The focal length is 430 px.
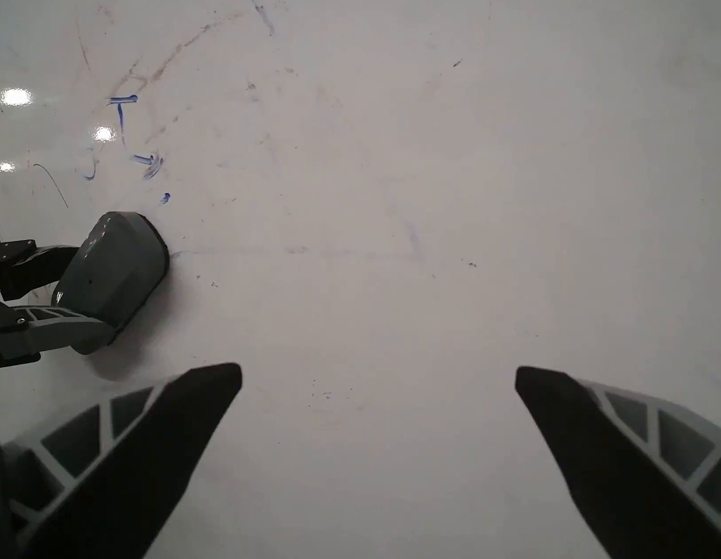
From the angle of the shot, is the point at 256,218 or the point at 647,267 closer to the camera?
the point at 647,267

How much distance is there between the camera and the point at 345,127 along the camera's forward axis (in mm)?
223

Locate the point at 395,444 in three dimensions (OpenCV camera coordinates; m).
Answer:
(0.020, 0.095, 0.245)

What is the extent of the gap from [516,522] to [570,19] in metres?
0.261

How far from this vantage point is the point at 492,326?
0.215 metres

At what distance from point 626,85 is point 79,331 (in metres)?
0.348

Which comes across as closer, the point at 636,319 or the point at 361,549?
the point at 636,319

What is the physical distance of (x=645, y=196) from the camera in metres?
0.181

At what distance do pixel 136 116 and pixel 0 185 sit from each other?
19.1cm

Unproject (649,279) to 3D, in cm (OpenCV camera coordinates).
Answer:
(13.4, 0.1, 18.6)

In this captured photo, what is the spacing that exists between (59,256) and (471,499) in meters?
0.330

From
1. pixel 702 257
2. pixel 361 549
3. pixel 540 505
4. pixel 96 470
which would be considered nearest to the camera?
pixel 96 470

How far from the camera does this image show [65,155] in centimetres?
30.5

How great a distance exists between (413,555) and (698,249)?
234 mm

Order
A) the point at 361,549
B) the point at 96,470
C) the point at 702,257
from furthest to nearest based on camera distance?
the point at 361,549, the point at 702,257, the point at 96,470

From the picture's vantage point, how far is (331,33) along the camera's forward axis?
0.712ft

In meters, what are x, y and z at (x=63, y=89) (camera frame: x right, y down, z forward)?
(-0.227, -0.143, 0.297)

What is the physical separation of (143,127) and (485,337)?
251 mm

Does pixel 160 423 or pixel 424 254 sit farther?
pixel 424 254

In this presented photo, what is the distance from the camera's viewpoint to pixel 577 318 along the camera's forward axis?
20.0cm

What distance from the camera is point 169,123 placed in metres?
0.264

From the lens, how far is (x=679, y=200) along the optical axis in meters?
0.176

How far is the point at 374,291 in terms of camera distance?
234mm
